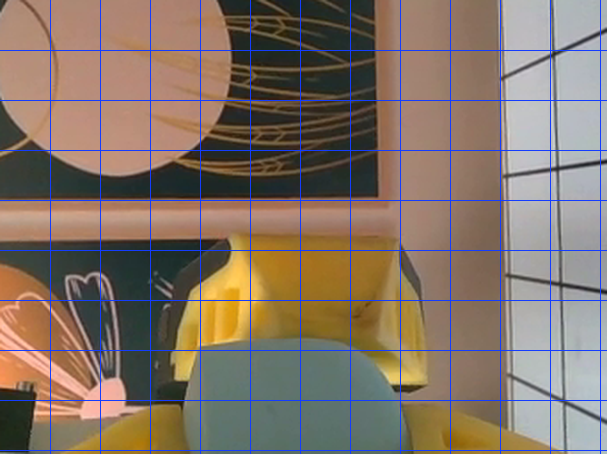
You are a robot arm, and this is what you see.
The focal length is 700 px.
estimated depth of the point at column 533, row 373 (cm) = 66.8
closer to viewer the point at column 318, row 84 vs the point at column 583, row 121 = point at column 583, row 121
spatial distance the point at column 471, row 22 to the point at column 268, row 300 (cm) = 73.4
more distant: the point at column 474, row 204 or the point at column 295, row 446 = point at column 474, row 204
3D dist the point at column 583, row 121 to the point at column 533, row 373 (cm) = 24.4
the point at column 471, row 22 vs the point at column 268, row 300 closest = point at column 268, row 300
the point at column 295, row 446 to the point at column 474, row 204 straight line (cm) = 72.9
